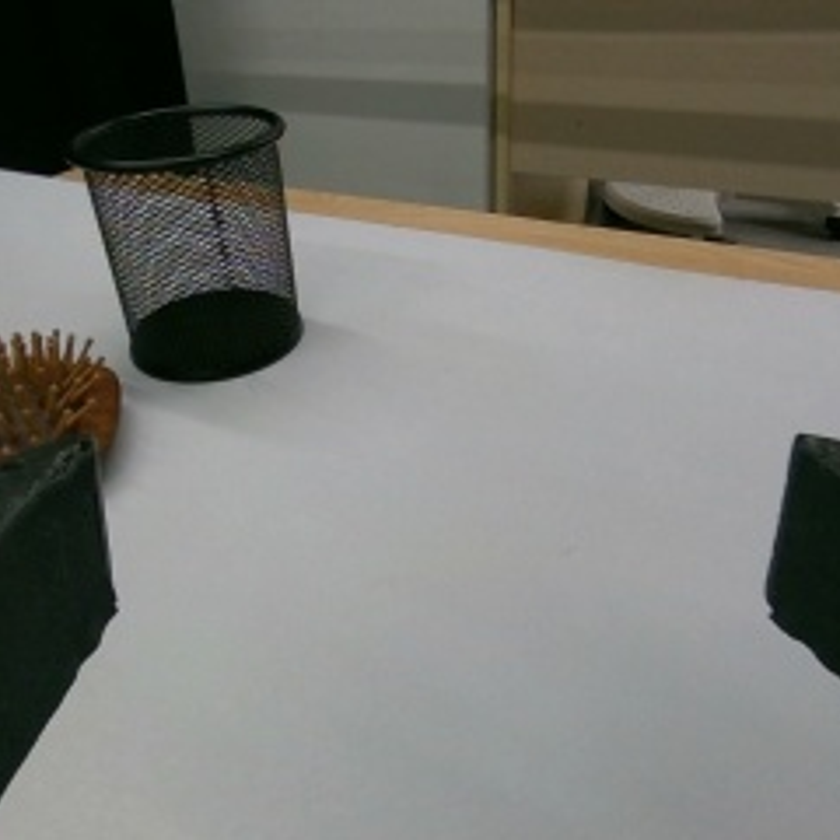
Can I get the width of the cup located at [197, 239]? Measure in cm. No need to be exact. 8 cm.
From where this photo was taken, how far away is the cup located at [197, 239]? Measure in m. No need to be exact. 0.30 m.
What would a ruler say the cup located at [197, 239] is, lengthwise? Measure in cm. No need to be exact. 13 cm.
